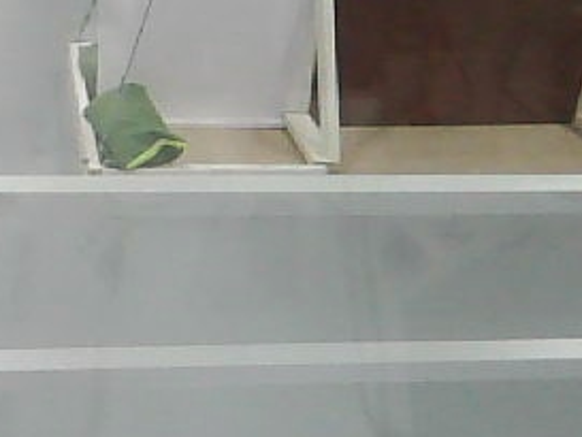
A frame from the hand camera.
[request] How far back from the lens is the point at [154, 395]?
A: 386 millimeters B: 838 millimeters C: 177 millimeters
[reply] A
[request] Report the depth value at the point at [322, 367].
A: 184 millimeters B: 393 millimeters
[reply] B
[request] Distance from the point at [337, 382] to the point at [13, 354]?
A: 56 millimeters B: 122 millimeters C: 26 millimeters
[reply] B
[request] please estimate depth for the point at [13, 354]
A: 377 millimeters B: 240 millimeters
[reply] A
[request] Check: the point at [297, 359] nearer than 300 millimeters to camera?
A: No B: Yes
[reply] A
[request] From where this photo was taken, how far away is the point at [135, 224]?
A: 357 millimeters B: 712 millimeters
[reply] A
